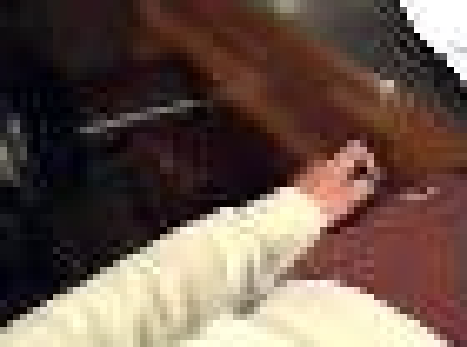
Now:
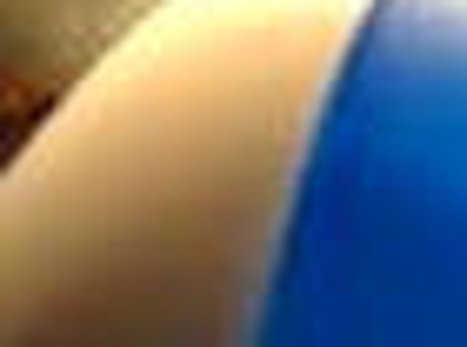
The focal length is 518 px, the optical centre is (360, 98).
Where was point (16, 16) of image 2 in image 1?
out of view
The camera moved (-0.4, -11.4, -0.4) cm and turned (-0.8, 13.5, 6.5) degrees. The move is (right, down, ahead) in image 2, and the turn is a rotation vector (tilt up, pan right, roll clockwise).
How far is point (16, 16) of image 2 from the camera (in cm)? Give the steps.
Same point in image 1: out of view, so can't triangulate
Depth ≈ 45.2 cm
